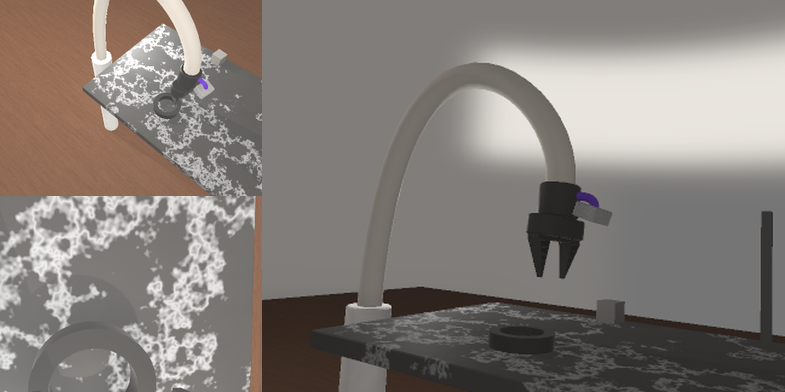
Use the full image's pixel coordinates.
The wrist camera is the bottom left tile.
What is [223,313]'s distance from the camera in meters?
0.241

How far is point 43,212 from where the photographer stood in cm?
18.7

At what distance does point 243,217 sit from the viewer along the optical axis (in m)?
0.231

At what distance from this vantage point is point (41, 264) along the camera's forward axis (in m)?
0.191

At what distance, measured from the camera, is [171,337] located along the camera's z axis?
23.1 cm

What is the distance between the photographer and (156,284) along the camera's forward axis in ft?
0.720

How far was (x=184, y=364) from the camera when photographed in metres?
0.239

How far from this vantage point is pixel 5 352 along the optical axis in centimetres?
19.1

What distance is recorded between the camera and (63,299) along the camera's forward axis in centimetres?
20.0
